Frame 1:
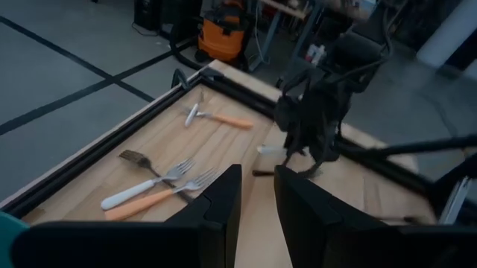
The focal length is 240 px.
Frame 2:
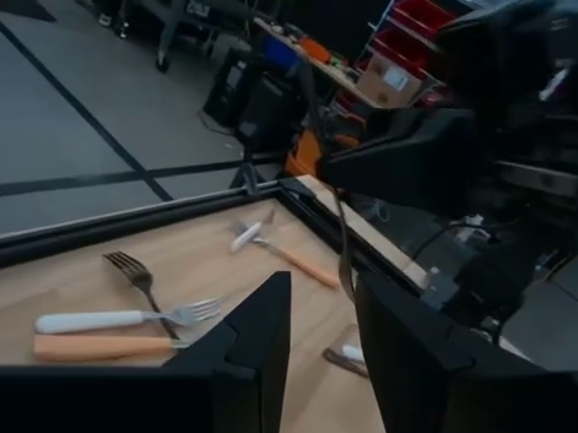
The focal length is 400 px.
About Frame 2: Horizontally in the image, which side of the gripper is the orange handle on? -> Left
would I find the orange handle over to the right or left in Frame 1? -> Left
